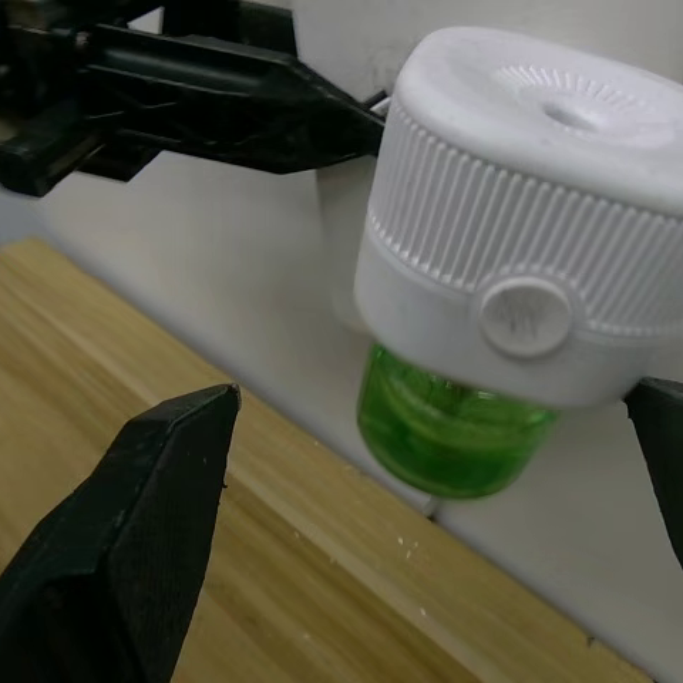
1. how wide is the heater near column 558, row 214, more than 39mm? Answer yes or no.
Yes
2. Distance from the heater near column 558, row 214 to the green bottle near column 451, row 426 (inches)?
Around 2.2in
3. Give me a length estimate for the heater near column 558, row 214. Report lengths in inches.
Around 3.6in
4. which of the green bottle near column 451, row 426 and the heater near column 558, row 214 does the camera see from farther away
The green bottle
